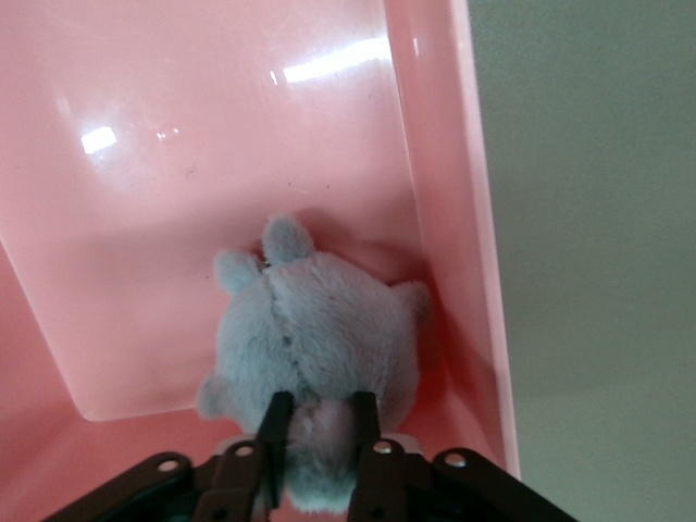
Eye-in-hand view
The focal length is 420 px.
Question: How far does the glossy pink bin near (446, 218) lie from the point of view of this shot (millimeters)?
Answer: Roughly 157 mm from the viewpoint.

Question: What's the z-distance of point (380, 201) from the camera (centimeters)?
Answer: Maybe 20.3 cm.

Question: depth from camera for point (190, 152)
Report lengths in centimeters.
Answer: Maybe 20.2 cm.

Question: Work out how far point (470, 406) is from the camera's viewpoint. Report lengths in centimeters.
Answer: Somewhere near 17.9 cm.

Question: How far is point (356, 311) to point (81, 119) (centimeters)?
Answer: I'd say 16.3 cm.

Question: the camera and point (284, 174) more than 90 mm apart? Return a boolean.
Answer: True

